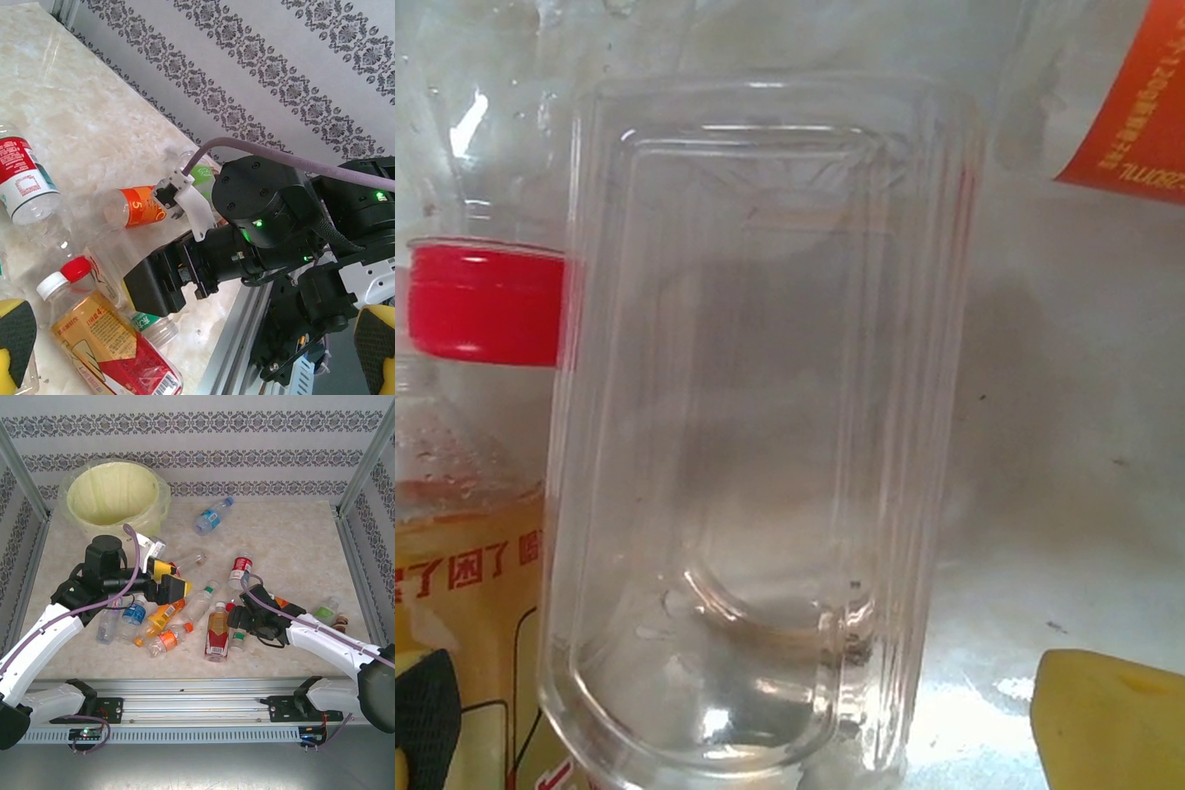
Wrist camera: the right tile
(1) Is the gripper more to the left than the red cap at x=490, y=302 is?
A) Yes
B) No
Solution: B
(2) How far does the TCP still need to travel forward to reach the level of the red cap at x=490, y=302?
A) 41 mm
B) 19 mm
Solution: A
